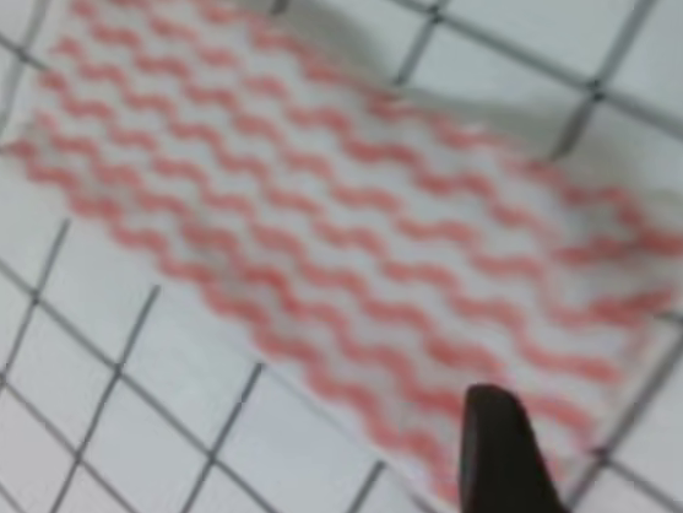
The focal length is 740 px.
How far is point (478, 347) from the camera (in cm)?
20.3
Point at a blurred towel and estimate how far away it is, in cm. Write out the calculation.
Pixel: (320, 203)
Edges: (265, 355), (396, 100)
Apparent size = √((396 − 265)² + (355 − 100)²) = 287 px
Physical size ≈ 8.8 cm
Depth = focal length × physical size / apparent size = 740 × 8.8 / 287 = 22.7 cm
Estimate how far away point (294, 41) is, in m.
0.227
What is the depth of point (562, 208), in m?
0.192
